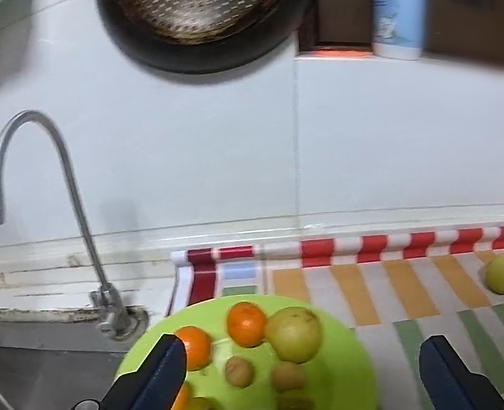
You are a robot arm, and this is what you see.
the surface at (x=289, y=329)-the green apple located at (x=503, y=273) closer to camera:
The surface at (x=289, y=329)
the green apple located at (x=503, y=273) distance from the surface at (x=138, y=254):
45 centimeters
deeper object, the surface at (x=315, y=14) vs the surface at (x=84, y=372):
The surface at (x=315, y=14)
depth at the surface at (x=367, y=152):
38 centimeters
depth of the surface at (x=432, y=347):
9 centimeters
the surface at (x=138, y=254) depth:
42 centimeters
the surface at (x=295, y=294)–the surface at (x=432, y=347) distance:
29 centimeters
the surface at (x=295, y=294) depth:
38 centimeters
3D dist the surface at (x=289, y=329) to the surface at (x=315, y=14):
36 centimeters
